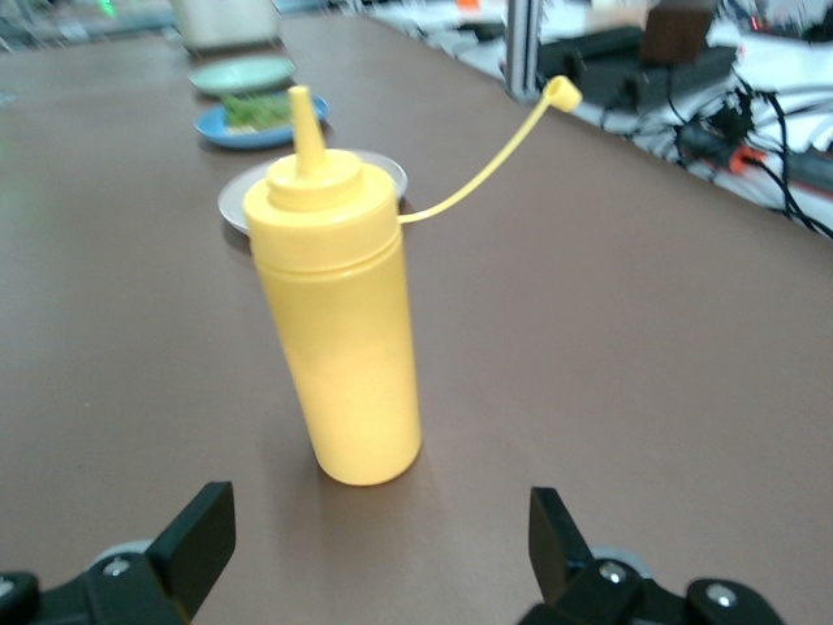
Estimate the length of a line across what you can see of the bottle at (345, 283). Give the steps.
Real size ≈ 5.6 cm
Edge pixels: (267, 297), (405, 273)
Size in the image = √((405 − 267)² + (297 − 273)²) = 140 px
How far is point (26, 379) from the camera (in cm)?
36.7
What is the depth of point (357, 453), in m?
0.26
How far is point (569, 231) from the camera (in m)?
0.48
